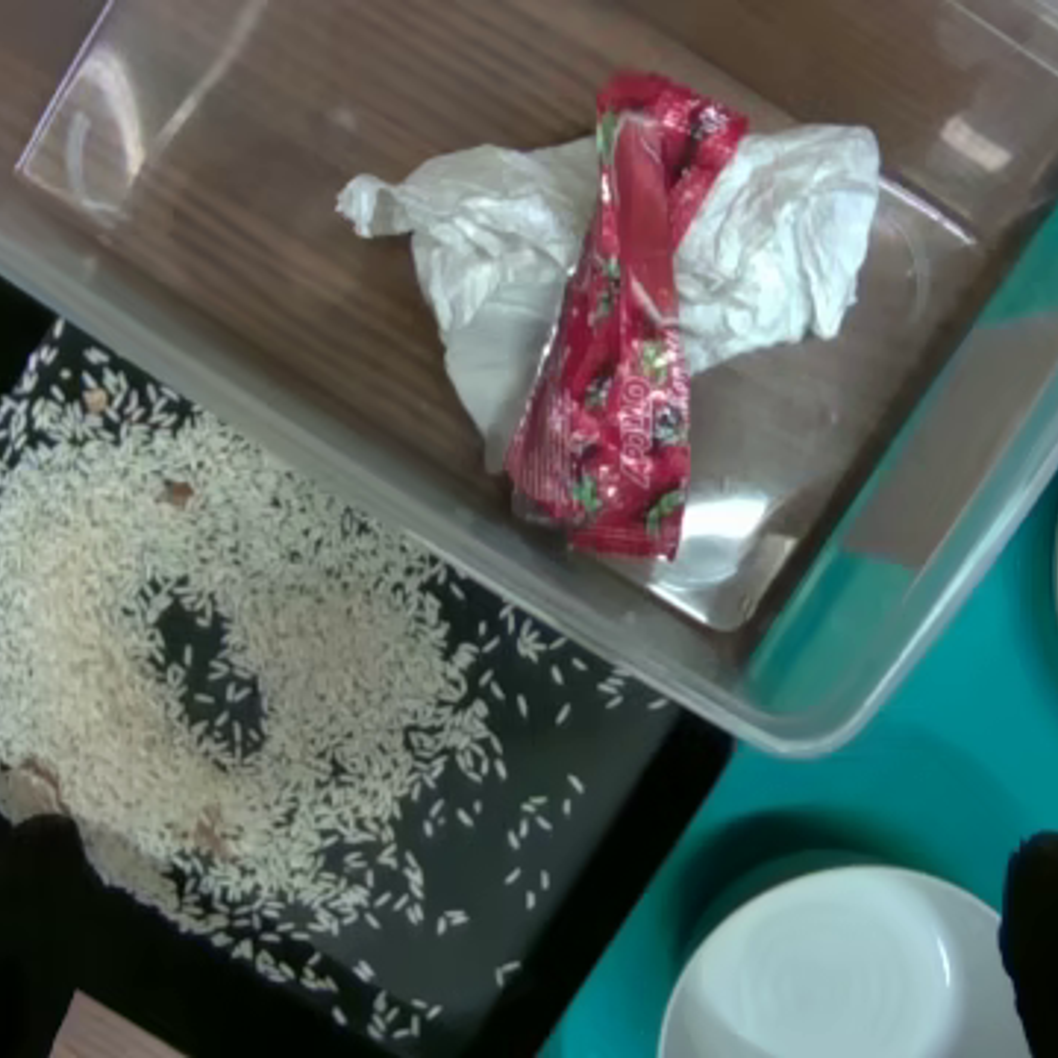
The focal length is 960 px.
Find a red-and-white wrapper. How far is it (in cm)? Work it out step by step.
Pixel: (624, 327)
Edges: (587, 550), (658, 76)
Size in pixels = √((658 - 587)² + (550 - 76)²) = 479 px
Real size ≈ 13.3 cm
Depth = focal length × real size / size in pixels = 960 × 13.3 / 479 = 26.7 cm
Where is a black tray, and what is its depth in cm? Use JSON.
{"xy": [595, 886], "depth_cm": 32.3}
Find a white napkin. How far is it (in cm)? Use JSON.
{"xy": [465, 280], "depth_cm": 26.9}
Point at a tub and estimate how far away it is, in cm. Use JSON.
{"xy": [933, 442], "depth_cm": 27.9}
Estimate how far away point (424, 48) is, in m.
0.316
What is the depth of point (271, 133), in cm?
31.7
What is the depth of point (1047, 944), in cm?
8.8
